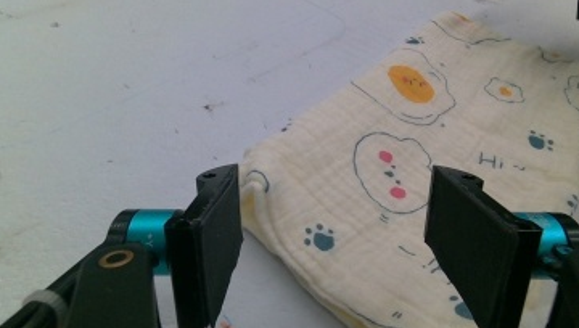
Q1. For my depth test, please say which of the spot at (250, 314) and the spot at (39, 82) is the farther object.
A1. the spot at (39, 82)

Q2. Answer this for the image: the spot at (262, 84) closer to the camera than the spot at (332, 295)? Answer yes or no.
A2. no

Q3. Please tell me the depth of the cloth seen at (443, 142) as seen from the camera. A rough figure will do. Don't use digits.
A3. twenty-one centimetres

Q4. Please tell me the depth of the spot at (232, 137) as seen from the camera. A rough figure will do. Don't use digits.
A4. twenty-one centimetres

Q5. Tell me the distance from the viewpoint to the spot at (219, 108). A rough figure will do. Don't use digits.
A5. twenty-two centimetres

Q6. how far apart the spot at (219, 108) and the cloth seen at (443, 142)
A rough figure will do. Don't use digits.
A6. fourteen centimetres

